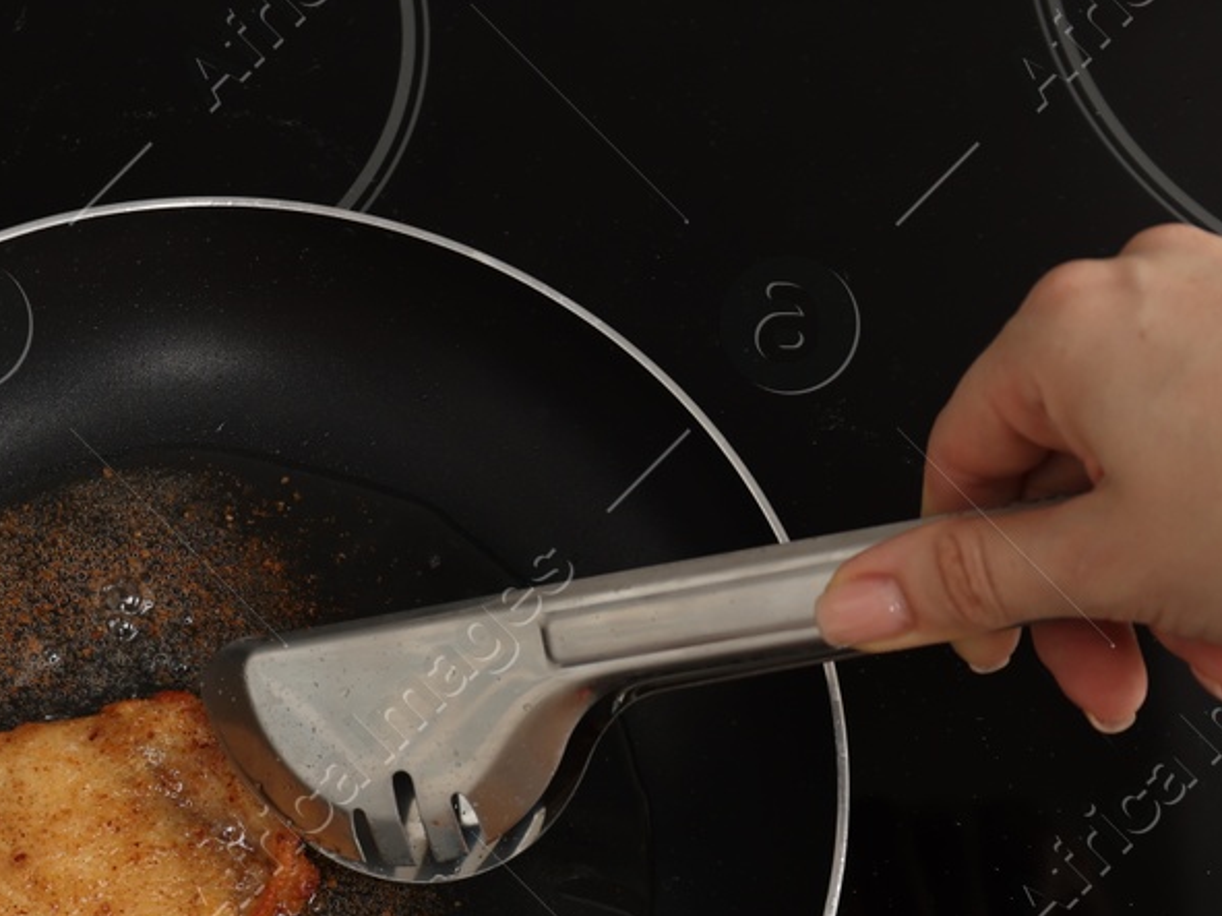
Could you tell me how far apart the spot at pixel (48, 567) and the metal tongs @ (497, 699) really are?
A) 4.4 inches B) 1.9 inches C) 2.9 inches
A
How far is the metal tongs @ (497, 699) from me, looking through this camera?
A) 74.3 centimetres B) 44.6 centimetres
B
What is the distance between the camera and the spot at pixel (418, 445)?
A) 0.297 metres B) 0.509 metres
B
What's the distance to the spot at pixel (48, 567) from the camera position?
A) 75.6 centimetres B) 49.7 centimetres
B
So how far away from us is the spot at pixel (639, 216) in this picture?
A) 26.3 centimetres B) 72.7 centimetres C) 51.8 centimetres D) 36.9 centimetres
C
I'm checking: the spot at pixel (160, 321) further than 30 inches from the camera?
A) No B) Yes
A
